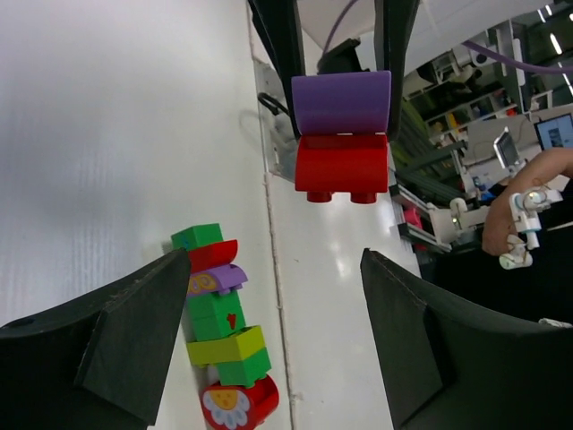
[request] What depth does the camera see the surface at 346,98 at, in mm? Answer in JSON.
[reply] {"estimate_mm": 115}
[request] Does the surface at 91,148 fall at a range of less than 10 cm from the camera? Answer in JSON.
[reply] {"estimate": false}
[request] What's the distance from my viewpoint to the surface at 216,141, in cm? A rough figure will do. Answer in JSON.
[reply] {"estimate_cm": 42}
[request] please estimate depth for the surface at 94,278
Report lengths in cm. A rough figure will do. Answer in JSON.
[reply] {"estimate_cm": 26}
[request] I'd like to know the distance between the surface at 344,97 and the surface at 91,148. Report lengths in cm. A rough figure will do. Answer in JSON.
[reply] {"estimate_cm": 25}
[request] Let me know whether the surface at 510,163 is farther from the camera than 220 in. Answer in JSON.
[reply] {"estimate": false}
